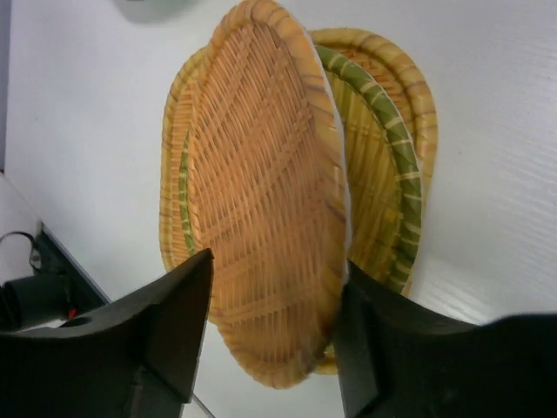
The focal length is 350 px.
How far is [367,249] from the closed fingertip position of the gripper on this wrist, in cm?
4.6

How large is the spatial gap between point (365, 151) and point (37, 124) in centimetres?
48.7

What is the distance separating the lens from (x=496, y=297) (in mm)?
162

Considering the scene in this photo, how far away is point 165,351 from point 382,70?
0.149 m

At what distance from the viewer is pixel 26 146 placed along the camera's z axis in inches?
19.36

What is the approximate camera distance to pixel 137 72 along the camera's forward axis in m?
0.312

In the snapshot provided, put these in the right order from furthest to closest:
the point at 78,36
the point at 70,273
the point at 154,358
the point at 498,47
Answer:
the point at 70,273
the point at 78,36
the point at 498,47
the point at 154,358

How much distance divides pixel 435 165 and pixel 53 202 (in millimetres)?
476

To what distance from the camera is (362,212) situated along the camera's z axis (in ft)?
0.519

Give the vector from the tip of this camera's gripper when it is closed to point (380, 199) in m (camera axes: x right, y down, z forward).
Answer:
(0.049, -0.024, 0.002)

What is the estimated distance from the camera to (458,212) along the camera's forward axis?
168mm

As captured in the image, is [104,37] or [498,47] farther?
[104,37]

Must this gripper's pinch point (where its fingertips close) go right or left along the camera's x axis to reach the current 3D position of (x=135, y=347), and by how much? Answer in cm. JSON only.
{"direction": "left", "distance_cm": 2.6}

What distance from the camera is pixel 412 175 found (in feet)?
0.461

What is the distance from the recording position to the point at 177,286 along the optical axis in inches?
3.99

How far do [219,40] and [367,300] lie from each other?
14.6cm

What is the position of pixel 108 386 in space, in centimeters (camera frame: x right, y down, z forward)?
(-3.1, 3.2, 6.2)

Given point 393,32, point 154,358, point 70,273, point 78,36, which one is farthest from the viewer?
point 70,273

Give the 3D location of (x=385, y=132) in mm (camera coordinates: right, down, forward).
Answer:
(45, -33, 145)

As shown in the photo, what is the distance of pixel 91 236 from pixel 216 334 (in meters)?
0.216

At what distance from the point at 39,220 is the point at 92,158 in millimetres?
188

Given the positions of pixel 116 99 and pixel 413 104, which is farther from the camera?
pixel 116 99

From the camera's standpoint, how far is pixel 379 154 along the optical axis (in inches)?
5.84

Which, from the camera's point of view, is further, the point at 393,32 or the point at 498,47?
the point at 393,32

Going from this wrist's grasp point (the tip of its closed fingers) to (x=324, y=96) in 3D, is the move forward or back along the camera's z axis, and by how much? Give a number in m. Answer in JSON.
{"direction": "back", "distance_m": 0.035}

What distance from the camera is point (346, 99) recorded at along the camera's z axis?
15.4 centimetres

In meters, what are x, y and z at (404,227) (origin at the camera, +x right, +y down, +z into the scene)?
(0.052, 0.007, 0.145)
